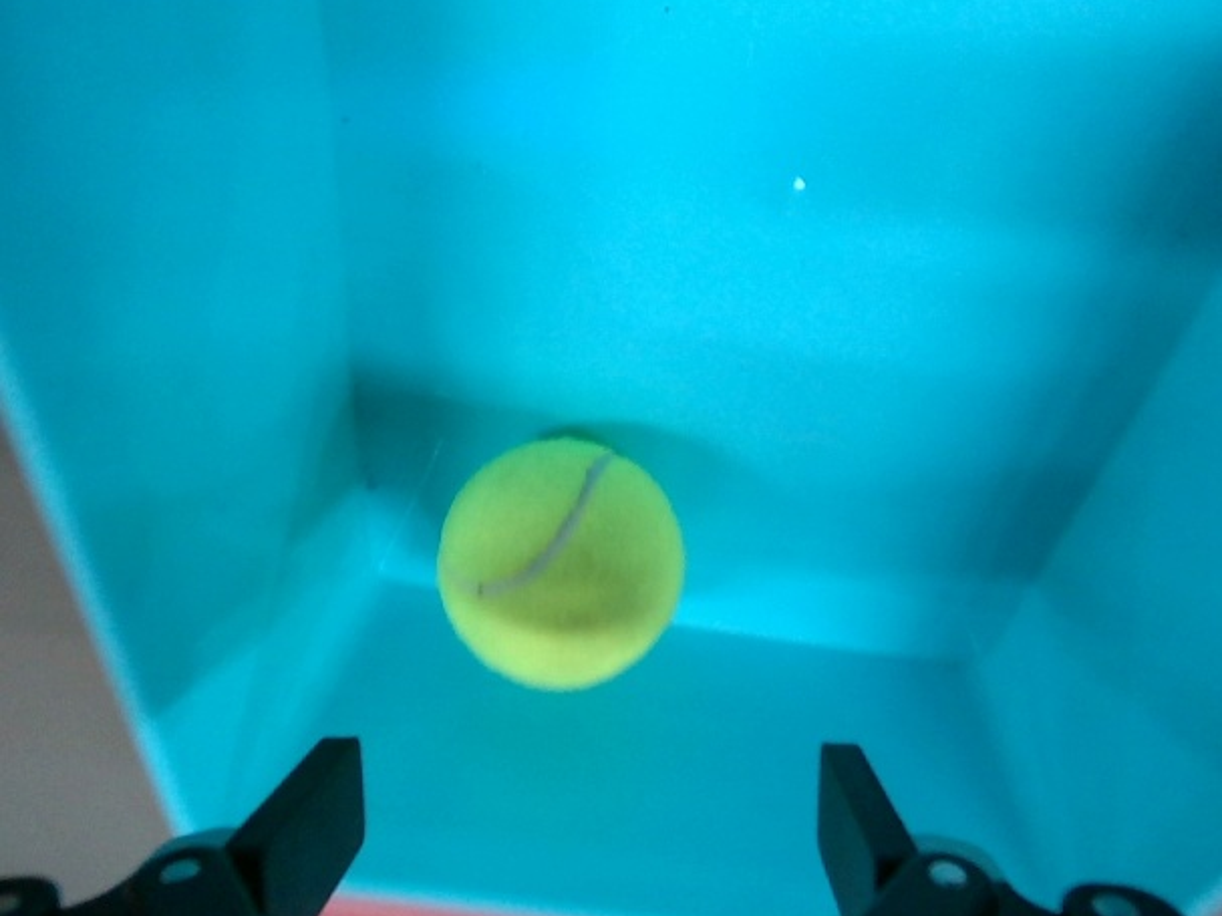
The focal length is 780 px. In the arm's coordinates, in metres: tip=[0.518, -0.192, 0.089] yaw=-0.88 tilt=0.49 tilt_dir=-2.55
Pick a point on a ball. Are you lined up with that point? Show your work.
Ball: at (560, 548)
Going straight down, the gripper lands at: (611, 631)
Error right in the image ≈ -0.012 m
Error up in the image ≈ 0.019 m
Image right, in the arm's axes = (cos(yaw), sin(yaw)) = (cos(-0.88), sin(-0.88)) = (0.637, -0.771)
Image up, in the arm's axes = (-sin(yaw), cos(yaw)) = (0.771, 0.637)
Move = error right · image right + error up · image up = -0.012 · (0.637, -0.771) + 0.019 · (0.771, 0.637) = (0.007, 0.021) m
New position = tip + move = (0.518, -0.192) + (0.007, 0.021) = (0.525, -0.171) m
Length of the move = √(0.007² + 0.021²) = 0.022 m
Lined up (within 0.02 m)? 0.022 ≥ 0.02, so no
